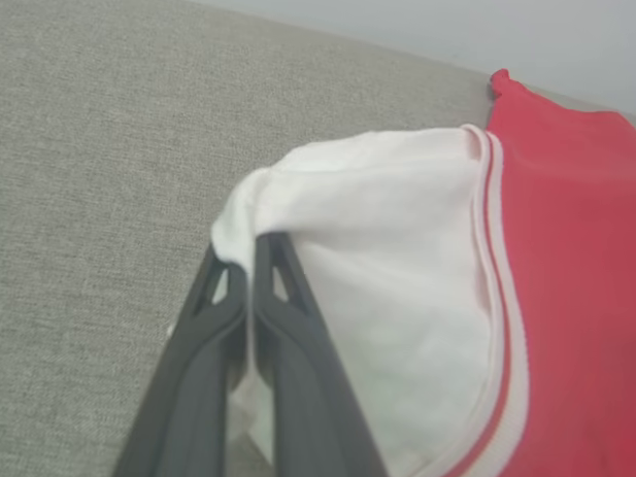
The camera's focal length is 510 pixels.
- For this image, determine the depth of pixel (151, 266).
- 19.3 centimetres
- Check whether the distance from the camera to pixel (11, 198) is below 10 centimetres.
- no
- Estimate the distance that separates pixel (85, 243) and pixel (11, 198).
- 3.8 centimetres
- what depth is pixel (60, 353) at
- 16.2 centimetres
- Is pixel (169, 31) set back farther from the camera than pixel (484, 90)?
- no
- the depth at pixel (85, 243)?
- 19.0 centimetres
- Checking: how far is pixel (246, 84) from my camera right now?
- 30.3 centimetres
